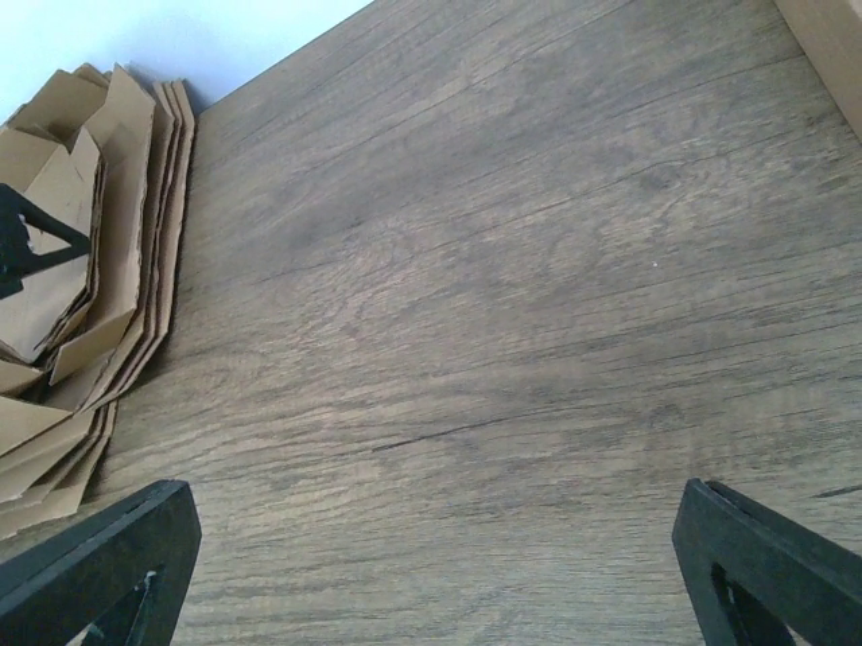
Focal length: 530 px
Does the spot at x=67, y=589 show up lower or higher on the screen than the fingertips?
lower
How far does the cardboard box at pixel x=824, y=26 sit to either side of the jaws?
right by 16.0 cm
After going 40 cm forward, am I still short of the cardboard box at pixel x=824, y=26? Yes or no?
no
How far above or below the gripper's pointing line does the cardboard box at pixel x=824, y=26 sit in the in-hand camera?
up by 9.1 cm
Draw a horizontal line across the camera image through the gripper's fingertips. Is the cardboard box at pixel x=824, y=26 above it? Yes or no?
yes
